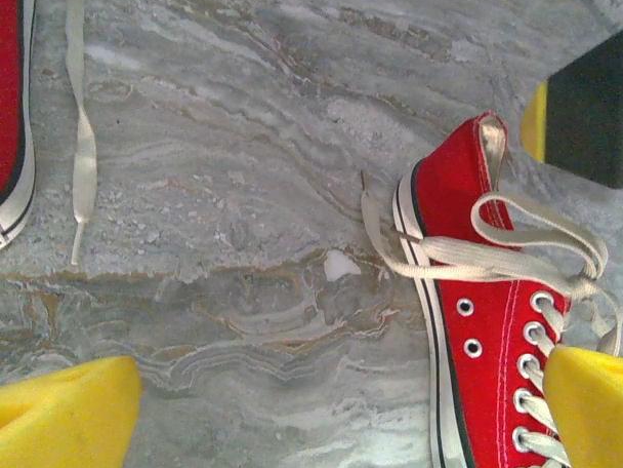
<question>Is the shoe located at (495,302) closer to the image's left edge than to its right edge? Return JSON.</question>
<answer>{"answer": "no"}</answer>
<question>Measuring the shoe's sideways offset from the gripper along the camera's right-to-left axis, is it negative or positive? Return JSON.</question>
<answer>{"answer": "negative"}</answer>
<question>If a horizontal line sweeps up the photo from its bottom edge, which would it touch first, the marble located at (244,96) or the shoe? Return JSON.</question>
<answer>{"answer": "the shoe"}</answer>
